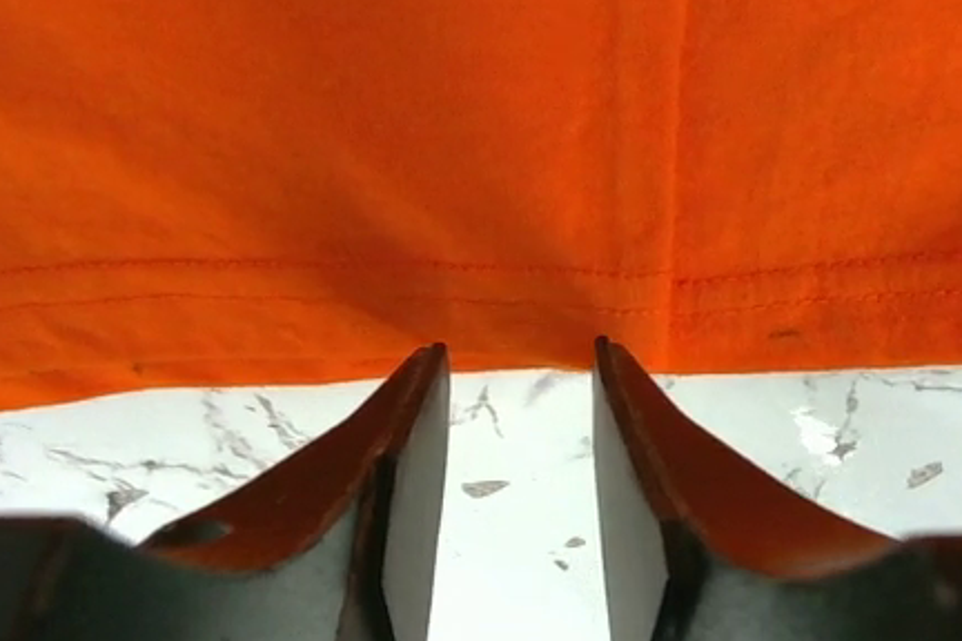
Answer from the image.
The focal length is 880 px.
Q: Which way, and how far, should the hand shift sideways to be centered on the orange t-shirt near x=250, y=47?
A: About 1.5in to the left, I think.
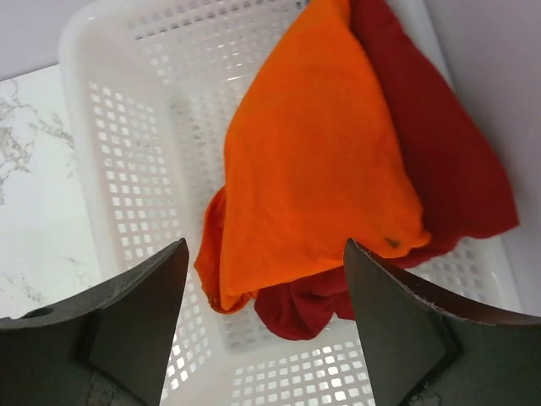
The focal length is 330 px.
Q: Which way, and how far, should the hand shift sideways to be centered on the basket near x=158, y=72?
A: About 4.0in to the left, I think.
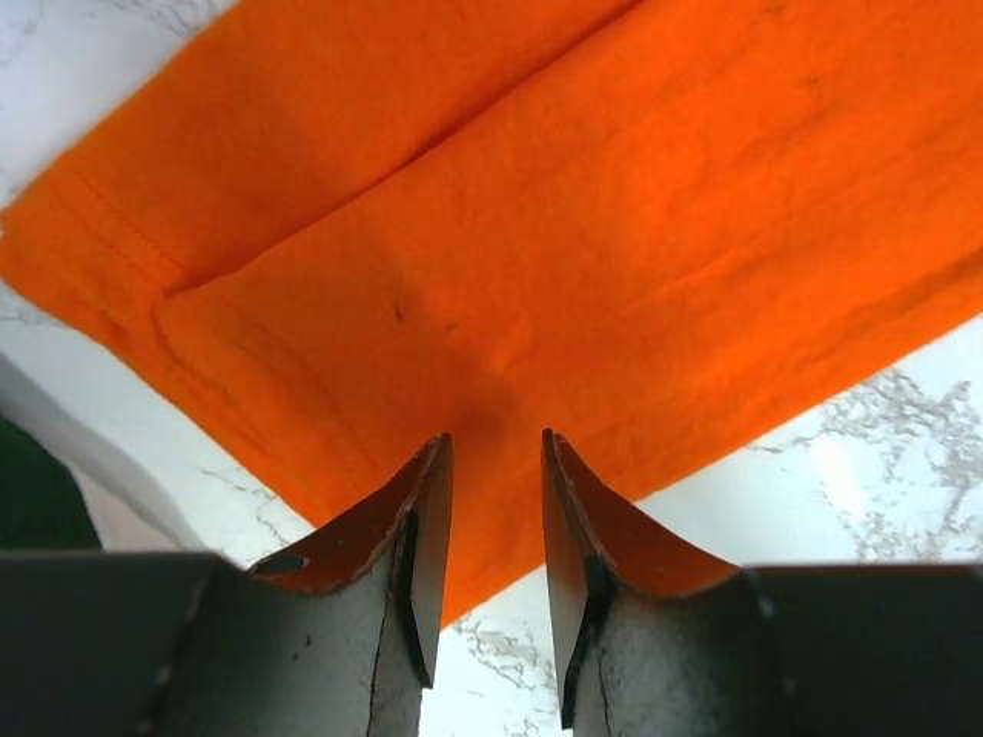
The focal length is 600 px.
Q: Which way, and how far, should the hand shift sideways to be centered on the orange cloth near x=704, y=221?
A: About 2.2in to the right, I think.
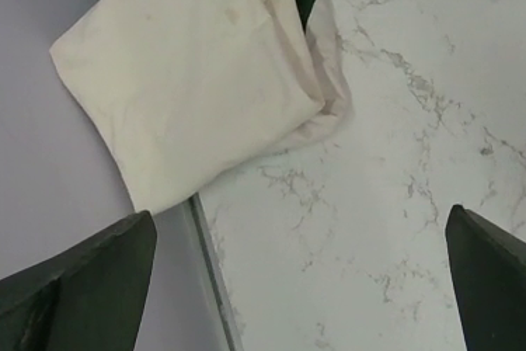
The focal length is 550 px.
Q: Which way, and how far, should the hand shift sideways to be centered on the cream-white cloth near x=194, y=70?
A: About 4.1in to the left, I think.
